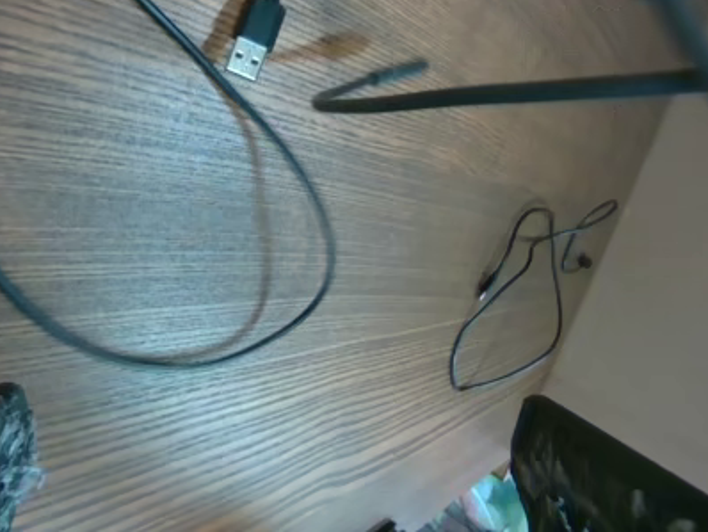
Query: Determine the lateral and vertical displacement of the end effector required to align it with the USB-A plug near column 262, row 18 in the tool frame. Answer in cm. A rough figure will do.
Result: left 1 centimeter / up 4 centimeters
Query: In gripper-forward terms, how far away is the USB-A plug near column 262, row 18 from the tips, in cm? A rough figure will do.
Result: 15 centimeters
